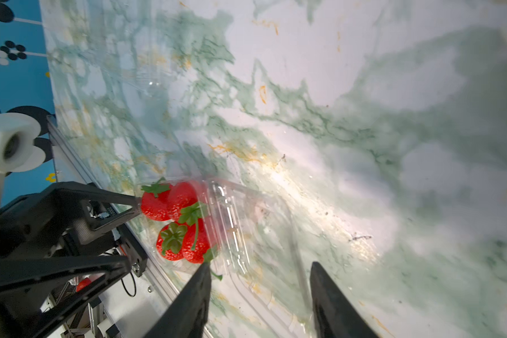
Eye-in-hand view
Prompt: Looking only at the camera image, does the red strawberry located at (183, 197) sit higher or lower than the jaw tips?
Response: The red strawberry located at (183, 197) is higher in the camera image.

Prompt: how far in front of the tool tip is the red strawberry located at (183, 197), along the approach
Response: Roughly 0.085 m ahead of the tips.

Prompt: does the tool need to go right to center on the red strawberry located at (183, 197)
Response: no

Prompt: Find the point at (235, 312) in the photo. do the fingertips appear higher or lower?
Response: The fingertips are higher in the photo.

